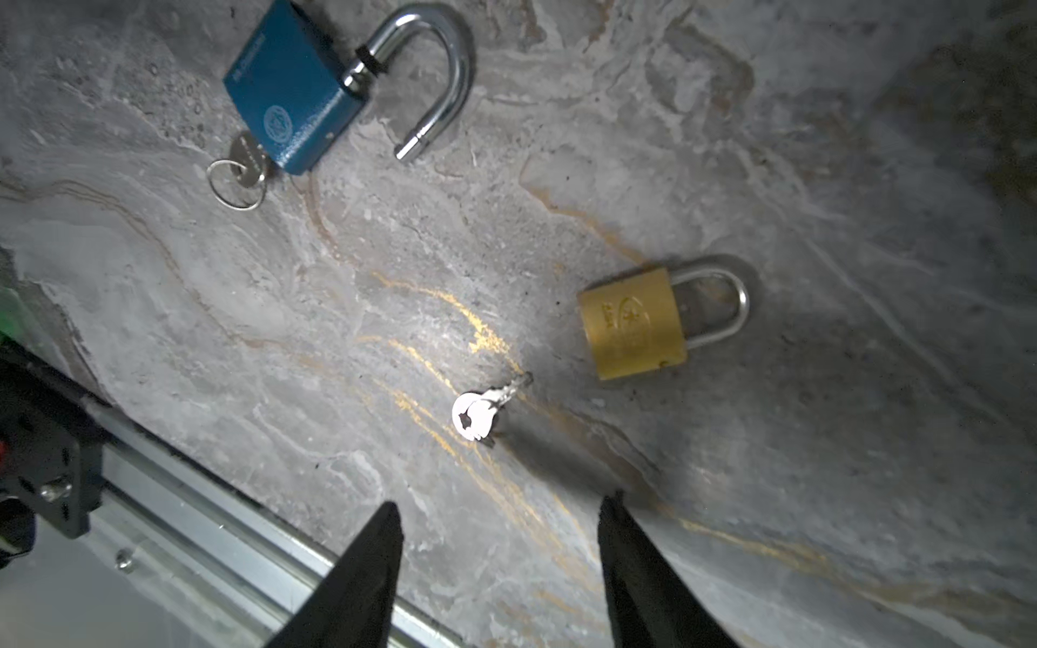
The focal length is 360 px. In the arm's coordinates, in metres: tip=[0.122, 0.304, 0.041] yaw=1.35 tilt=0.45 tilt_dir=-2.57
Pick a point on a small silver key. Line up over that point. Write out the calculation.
Small silver key: pixel (477, 406)
Going straight down, the gripper lands at: (527, 456)
Error right in the picture ≈ -0.019 m
Error up in the picture ≈ 0.014 m
Picture right, in the arm's axes = (cos(yaw), sin(yaw)) = (cos(1.35), sin(1.35)) = (0.219, 0.976)
Picture up, in the arm's axes = (-sin(yaw), cos(yaw)) = (-0.976, 0.219)
Move = error right × picture right + error up × picture up = -0.019 × (0.219, 0.976) + 0.014 × (-0.976, 0.219) = (-0.018, -0.015) m
New position = tip + move = (0.122, 0.304) + (-0.018, -0.015) = (0.104, 0.289) m
Distance to move = √((-0.018)² + (-0.015)²) = 0.023 m
Lined up already (within 0.02 m)? 0.023 ≥ 0.02, so no
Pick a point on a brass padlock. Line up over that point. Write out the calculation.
Brass padlock: pixel (632, 318)
Going straight down, the gripper lands at: (527, 456)
Error right in the picture ≈ 0.031 m
Error up in the picture ≈ 0.048 m
Picture right, in the arm's axes = (cos(yaw), sin(yaw)) = (cos(1.35), sin(1.35)) = (0.219, 0.976)
Picture up, in the arm's axes = (-sin(yaw), cos(yaw)) = (-0.976, 0.219)
Move = error right × picture right + error up × picture up = 0.031 × (0.219, 0.976) + 0.048 × (-0.976, 0.219) = (-0.040, 0.041) m
New position = tip + move = (0.122, 0.304) + (-0.040, 0.041) = (0.082, 0.345) m
Distance to move = √((-0.040)² + 0.041²) = 0.057 m
Lined up already (within 0.02 m)? 0.057 ≥ 0.02, so no
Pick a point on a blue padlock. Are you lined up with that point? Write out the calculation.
Blue padlock: pixel (300, 95)
Going straight down, the gripper lands at: (527, 456)
Error right in the picture ≈ -0.070 m
Error up in the picture ≈ 0.110 m
Picture right, in the arm's axes = (cos(yaw), sin(yaw)) = (cos(1.35), sin(1.35)) = (0.219, 0.976)
Picture up, in the arm's axes = (-sin(yaw), cos(yaw)) = (-0.976, 0.219)
Move = error right × picture right + error up × picture up = -0.070 × (0.219, 0.976) + 0.110 × (-0.976, 0.219) = (-0.123, -0.044) m
New position = tip + move = (0.122, 0.304) + (-0.123, -0.044) = (-0.001, 0.260) m
Distance to move = √((-0.123)² + (-0.044)²) = 0.131 m
Lined up (within 0.02 m)? 0.131 ≥ 0.02, so no
